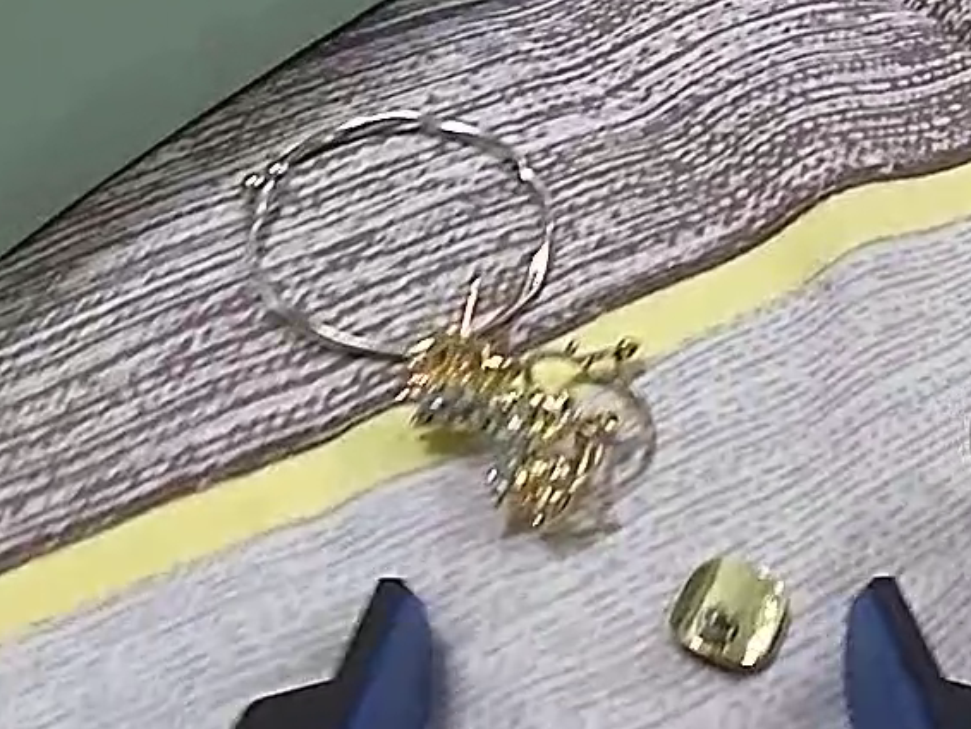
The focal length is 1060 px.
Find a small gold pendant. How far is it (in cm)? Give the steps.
Location: (731, 618)
Edge pixels: (680, 587), (780, 642)
Size in pixels = √((780 − 680)² + (642 − 587)²) = 114 px
Actual size ≈ 1.4 cm
Depth = focal length × actual size / size in pixels = 1060 × 1.4 / 114 = 13.0 cm
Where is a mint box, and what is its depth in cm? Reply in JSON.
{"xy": [35, 116], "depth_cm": 15.1}
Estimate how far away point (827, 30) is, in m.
0.200
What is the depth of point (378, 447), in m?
0.142
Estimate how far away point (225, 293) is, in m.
0.158
